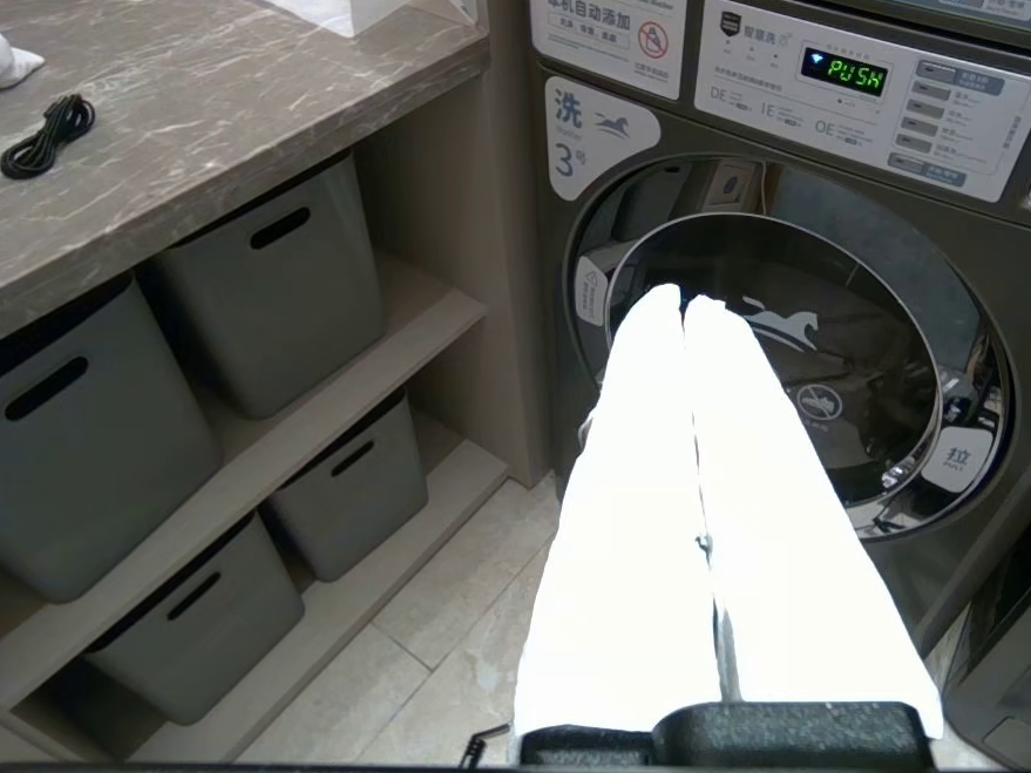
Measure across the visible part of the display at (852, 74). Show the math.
Physical size ≈ 6.7 cm
Edges: (803, 61), (883, 83)
Size in the image = √((883 - 803)² + (83 - 61)²) = 83 px
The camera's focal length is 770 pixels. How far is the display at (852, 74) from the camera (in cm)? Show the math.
Distance from the camera = focal length · physical size / size in the image = 770 · 6.7 / 83 = 62.2 cm
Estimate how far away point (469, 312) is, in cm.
115.5
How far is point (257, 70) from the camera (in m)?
0.765
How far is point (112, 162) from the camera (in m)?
0.648
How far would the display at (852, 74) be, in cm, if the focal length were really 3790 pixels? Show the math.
Distance from the camera = focal length · physical size / size in the image = 3790 · 6.7 / 83 = 305.9 cm
